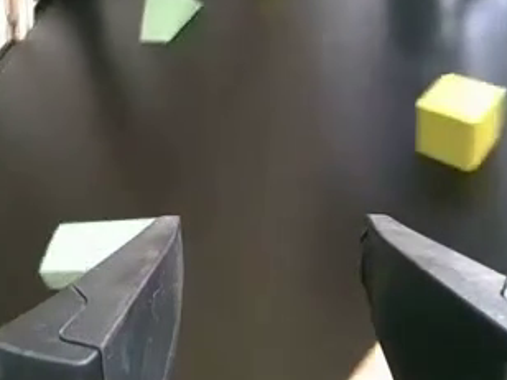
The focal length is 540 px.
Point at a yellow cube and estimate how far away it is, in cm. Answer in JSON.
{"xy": [460, 109], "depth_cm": 24.4}
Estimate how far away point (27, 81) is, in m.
0.422
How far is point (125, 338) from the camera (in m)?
0.066
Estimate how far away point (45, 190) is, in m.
0.317
